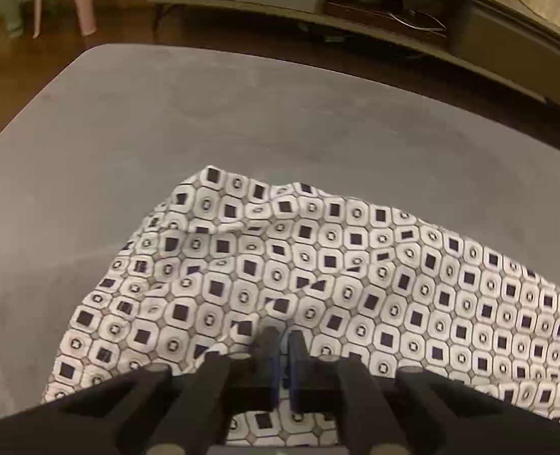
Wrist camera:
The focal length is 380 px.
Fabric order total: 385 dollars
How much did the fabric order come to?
The fabric order came to 385 dollars.
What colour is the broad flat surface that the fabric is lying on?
Grey
Taking the point at [225, 156] as the closer one, how much farther is the point at [357, 119] in mm? Tell me briefly.
The gap is 46 millimetres.
Tell me how far into the scene the point at [411, 4] sits, measured from the camera. (Unit: mm) Tell me briefly.
Estimated at 1230 millimetres.
I'd like to know which is nearer the camera: the point at [61, 280] or the point at [446, 12]. Tell me briefly.
That's the point at [61, 280].
I'd like the distance from the camera to the patterned garment at [327, 266]. (Unit: mm) Tell me briefly.
Approximately 174 millimetres.
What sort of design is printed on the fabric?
It has a repeating geometric print of dark squares and small ringed motifs inside rounded pale shapes.
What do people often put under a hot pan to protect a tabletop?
A trivet
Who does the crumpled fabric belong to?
Can't tell from the photo
